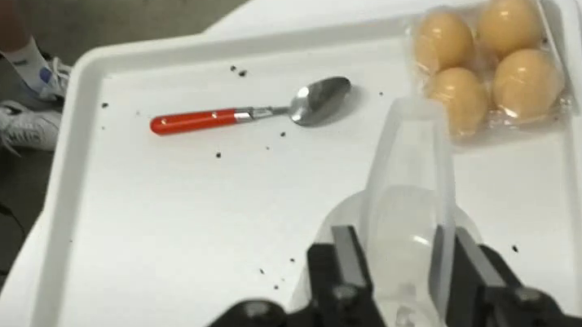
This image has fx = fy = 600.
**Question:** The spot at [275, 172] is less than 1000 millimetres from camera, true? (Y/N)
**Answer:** Y

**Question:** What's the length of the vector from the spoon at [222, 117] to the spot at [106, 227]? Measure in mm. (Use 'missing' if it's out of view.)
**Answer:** 143

